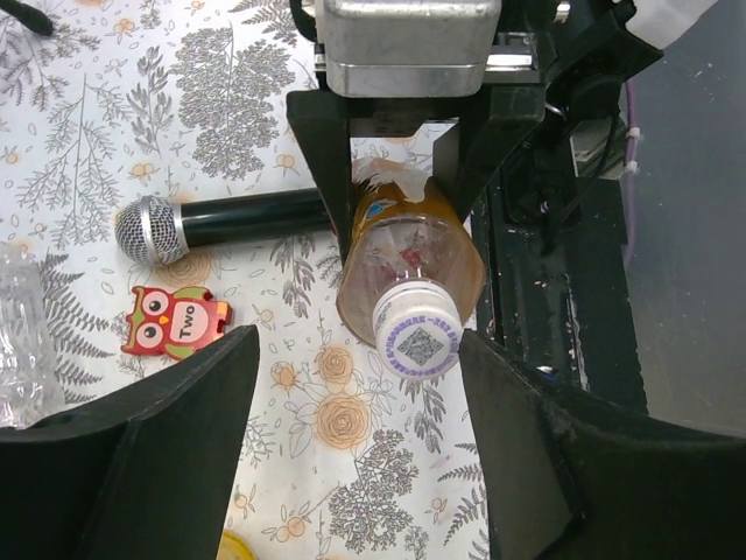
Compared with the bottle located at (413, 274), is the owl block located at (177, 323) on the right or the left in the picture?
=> Left.
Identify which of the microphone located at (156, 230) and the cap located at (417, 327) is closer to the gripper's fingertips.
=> The cap.
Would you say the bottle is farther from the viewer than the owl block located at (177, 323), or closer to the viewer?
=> Closer.
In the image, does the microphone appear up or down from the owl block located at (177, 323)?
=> Up.
